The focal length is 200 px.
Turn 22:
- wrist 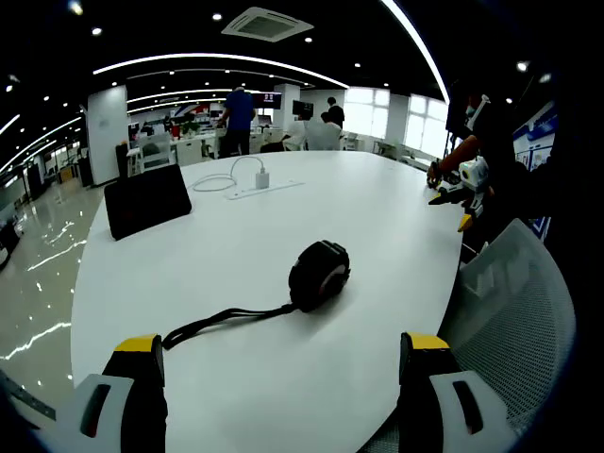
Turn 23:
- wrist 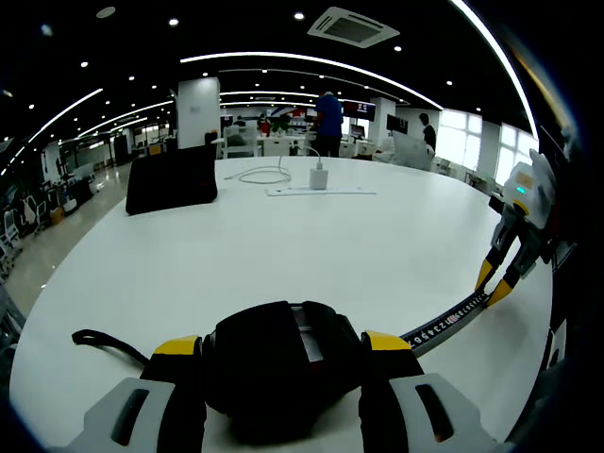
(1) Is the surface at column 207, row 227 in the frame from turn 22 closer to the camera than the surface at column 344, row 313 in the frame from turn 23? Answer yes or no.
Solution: No
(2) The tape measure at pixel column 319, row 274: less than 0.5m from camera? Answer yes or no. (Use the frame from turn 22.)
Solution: Yes
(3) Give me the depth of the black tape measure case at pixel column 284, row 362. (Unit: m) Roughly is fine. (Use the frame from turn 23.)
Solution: 0.06m
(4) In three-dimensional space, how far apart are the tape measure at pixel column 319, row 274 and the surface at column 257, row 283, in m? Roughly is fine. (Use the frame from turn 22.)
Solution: 0.11m
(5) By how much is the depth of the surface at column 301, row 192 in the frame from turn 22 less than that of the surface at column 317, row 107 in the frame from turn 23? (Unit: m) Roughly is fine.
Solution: 1.95m
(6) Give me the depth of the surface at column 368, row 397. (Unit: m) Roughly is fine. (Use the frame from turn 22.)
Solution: 0.16m
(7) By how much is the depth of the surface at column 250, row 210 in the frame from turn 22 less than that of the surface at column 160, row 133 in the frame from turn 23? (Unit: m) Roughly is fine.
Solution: 4.06m
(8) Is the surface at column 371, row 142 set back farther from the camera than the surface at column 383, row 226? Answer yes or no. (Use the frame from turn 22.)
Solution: Yes
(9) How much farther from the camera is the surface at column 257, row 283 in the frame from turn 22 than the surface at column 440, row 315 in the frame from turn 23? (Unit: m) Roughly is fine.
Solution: 0.15m
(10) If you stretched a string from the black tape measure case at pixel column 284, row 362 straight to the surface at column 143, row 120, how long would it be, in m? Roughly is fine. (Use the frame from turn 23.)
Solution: 7.23m
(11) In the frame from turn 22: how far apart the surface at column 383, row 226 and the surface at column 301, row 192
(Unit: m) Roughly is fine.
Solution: 0.29m
